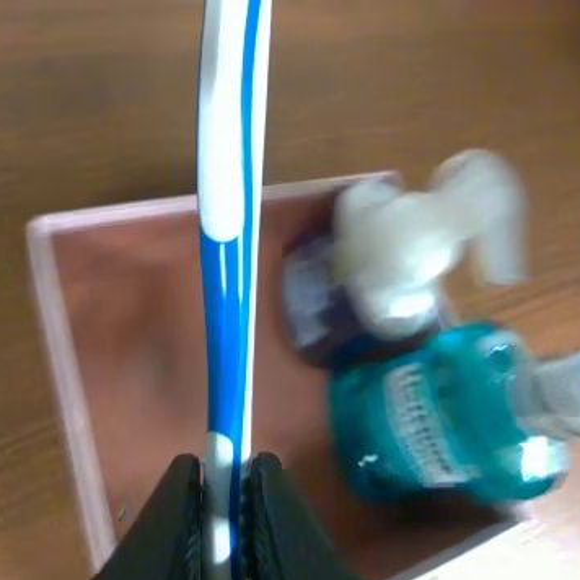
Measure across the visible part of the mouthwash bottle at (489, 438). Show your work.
Physical size ≈ 8.0 cm
Opposite edges: (489, 323), (489, 504)
Size in pixels = 504 − 323 = 181 px
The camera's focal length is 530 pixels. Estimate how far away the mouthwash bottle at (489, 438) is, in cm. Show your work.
Distance from the camera = focal length × physical size / size in pixels = 530 × 8.0 / 181 = 23.4 cm
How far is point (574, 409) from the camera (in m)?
0.18
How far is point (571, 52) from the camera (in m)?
0.55
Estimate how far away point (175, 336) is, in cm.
32.2
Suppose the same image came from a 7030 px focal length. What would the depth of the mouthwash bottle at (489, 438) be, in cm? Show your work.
Distance from the camera = focal length × physical size / size in pixels = 7030 × 8.0 / 181 = 310.7 cm
